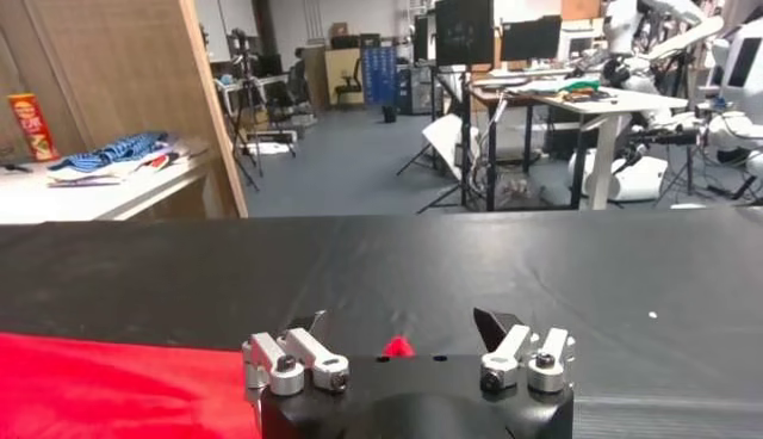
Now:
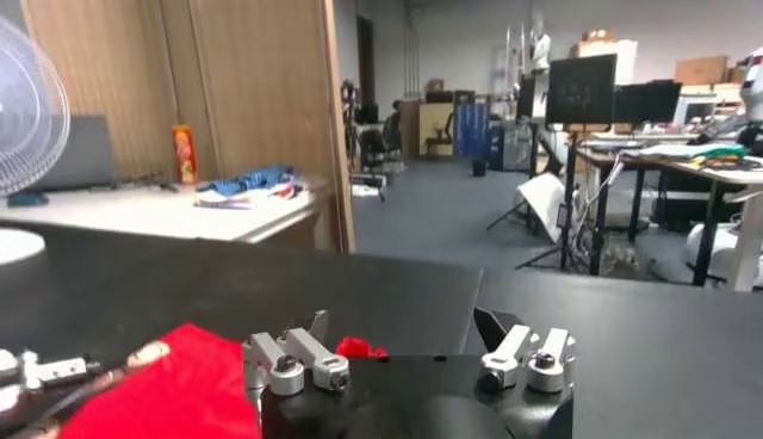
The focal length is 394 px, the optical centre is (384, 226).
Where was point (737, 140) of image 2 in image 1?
[602, 72]
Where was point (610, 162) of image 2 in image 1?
[496, 100]
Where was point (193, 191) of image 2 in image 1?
[46, 170]
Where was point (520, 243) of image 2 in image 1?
[428, 185]
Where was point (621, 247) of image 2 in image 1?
[515, 179]
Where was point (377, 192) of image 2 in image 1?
[287, 148]
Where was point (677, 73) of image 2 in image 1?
[563, 8]
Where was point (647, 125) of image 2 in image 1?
[535, 62]
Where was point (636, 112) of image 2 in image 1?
[524, 49]
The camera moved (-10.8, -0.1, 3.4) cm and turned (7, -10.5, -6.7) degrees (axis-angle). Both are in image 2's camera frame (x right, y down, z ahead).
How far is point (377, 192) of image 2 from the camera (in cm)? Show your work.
In image 1: (287, 148)
Lens distortion: small
Corrected for the turn = (287, 148) rotated by (-7, 10.5, 6.7) degrees = (369, 192)
Parallax in x = 369 - 377 = -8 px, too small to triangulate
Depth by eye ≈ 474.9 cm
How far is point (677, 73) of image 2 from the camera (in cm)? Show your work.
In image 1: (563, 8)
Lens distortion: small
Corrected for the turn = (563, 8) rotated by (-7, 10.5, 6.7) degrees = (669, 74)
Parallax in x = 669 - 677 = -8 px, too small to triangulate
Depth by eye ≈ 555.1 cm
